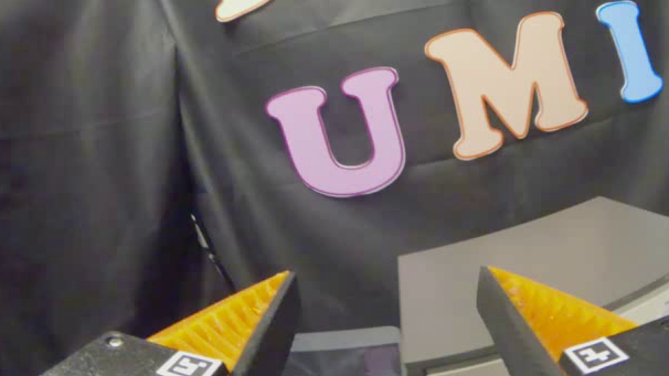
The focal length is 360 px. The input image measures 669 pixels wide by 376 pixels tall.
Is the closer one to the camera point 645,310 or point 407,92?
point 645,310

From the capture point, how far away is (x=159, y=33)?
700 millimetres

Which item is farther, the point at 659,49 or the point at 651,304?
the point at 659,49

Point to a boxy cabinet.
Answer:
(559,268)

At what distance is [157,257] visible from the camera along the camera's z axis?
620 millimetres

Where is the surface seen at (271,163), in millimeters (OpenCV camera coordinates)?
(-129, -53, 725)

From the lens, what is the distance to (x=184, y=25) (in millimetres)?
703

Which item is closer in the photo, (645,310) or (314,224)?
(645,310)

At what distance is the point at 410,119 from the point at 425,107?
4.0 centimetres

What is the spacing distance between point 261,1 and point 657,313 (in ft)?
2.90

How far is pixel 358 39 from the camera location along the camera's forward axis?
65.1 centimetres

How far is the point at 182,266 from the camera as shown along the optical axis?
2.268 feet

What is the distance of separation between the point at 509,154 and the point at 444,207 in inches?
6.81

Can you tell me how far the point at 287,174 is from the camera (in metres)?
0.72

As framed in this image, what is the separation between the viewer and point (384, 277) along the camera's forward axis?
71.3 centimetres

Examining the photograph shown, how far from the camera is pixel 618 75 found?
22.38 inches

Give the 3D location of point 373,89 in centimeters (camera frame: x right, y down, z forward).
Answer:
(7.2, -21.2, 65.8)

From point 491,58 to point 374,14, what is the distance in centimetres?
25.7
